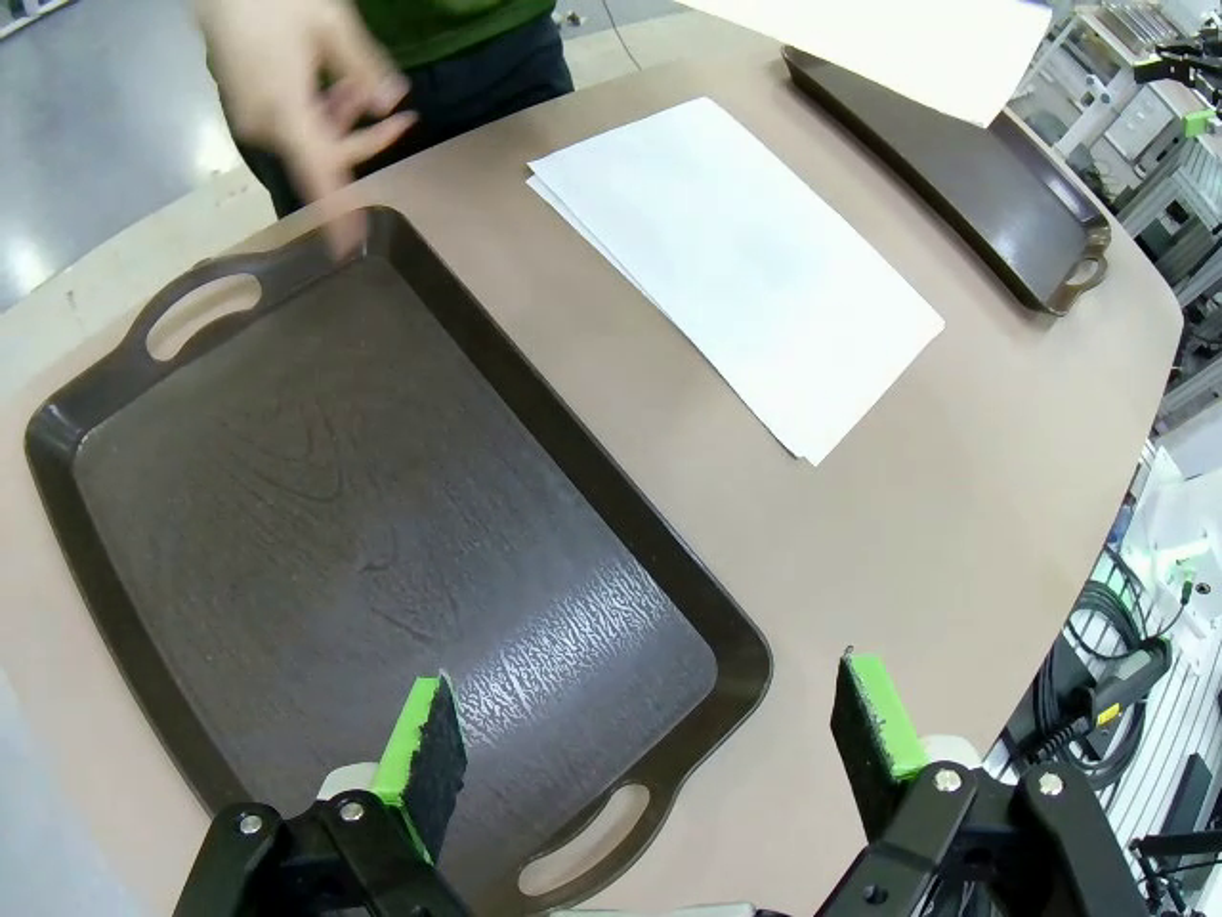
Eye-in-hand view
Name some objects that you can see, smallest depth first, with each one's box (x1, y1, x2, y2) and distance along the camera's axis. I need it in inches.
1. dark brown tray: [27, 210, 771, 917], 14.2 in
2. white paper sheet: [531, 99, 943, 464], 19.5 in
3. dark brown tray: [783, 48, 1111, 315], 25.2 in

